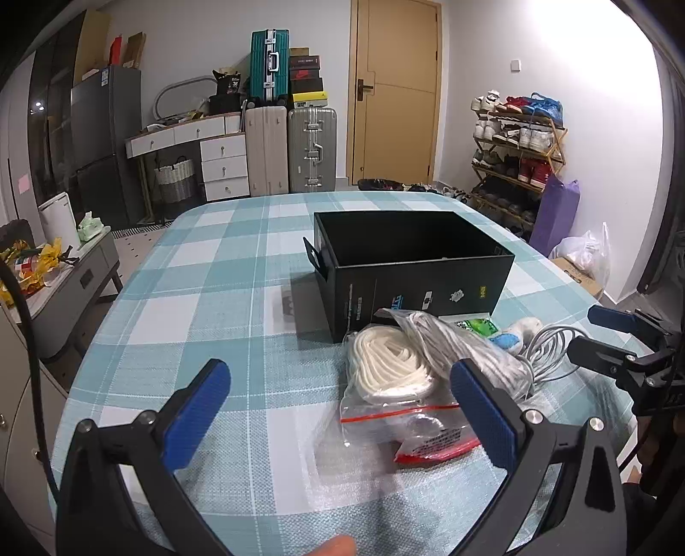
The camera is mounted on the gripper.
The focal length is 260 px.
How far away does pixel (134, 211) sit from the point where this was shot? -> Estimated at 163.5 centimeters.
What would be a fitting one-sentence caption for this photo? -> An open black box and bagged white cords sit on a checked tablecloth in a lived-in room.
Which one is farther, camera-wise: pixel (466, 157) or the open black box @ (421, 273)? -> Pixel (466, 157).
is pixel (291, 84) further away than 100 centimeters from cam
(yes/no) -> Yes
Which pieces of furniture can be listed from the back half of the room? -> A white desk with drawers and a shoe rack
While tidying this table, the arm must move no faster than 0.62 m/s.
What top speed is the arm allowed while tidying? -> 0.62 m/s
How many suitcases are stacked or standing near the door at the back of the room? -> There are three suitcases.
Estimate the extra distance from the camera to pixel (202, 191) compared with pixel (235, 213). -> 133.5 centimeters, approximately.
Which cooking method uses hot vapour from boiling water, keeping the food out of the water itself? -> Steaming
